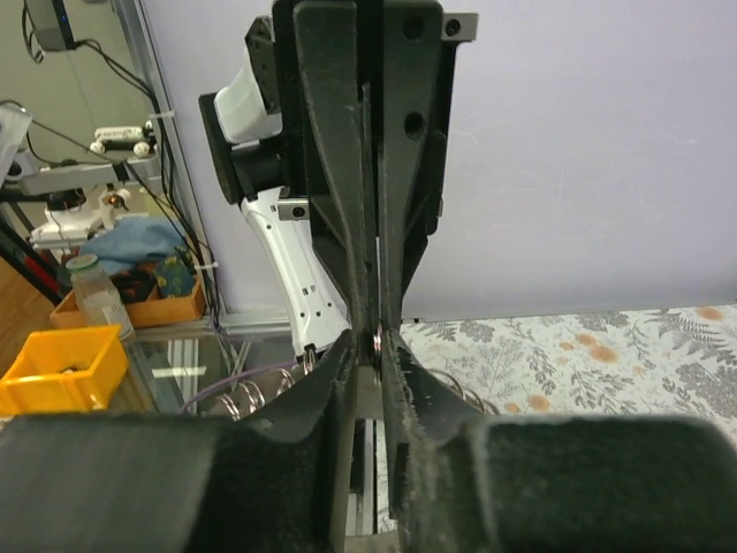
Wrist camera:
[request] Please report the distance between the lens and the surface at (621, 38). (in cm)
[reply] 64.3
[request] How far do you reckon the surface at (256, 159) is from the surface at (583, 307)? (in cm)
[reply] 68.1
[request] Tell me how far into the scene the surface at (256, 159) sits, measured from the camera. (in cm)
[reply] 50.5
